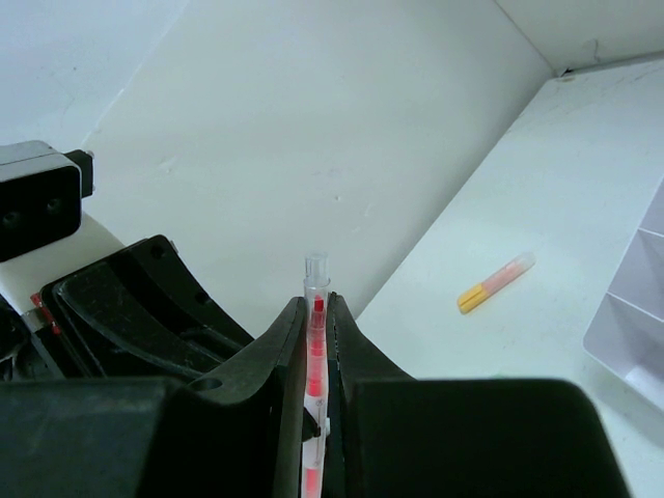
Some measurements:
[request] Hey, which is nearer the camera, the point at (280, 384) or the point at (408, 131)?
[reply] the point at (280, 384)
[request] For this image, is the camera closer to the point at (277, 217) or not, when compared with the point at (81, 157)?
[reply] no
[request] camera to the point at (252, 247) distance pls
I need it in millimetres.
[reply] 735 millimeters
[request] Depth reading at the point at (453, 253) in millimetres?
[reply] 672 millimeters
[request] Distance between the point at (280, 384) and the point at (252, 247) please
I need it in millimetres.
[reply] 678 millimeters
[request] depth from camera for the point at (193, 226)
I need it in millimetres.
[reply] 701 millimeters
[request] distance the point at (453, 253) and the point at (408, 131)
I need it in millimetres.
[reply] 247 millimeters
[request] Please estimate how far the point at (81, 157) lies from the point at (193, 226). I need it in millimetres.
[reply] 521 millimeters
